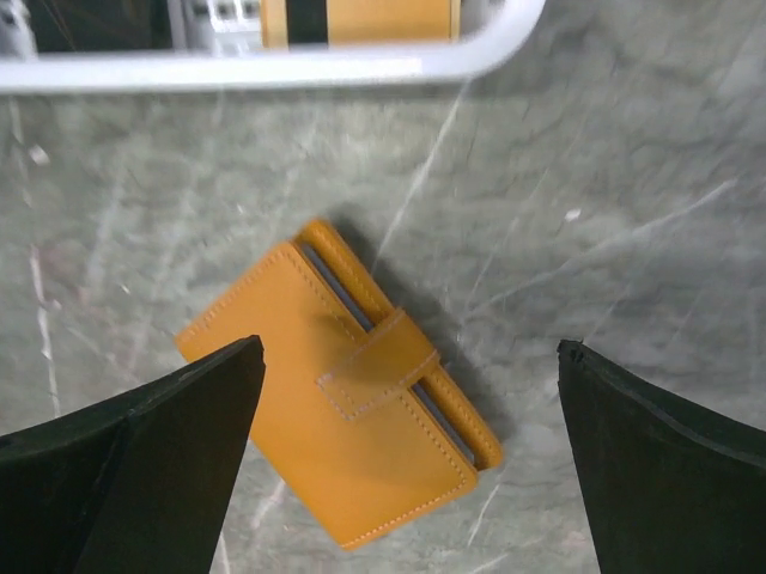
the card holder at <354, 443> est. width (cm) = 10.3
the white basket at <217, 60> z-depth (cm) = 13.3
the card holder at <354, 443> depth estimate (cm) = 18.0
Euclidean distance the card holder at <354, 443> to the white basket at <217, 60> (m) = 0.126
